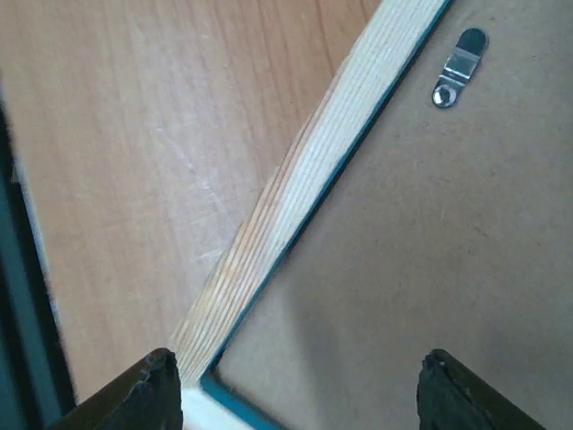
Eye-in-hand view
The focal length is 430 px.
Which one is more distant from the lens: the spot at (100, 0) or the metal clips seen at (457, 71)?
The spot at (100, 0)

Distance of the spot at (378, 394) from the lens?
14.3 cm

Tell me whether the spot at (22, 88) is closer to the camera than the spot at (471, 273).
No

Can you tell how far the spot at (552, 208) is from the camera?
12.7 cm

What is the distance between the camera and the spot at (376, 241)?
13.9 cm

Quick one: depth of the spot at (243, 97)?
14.4 cm

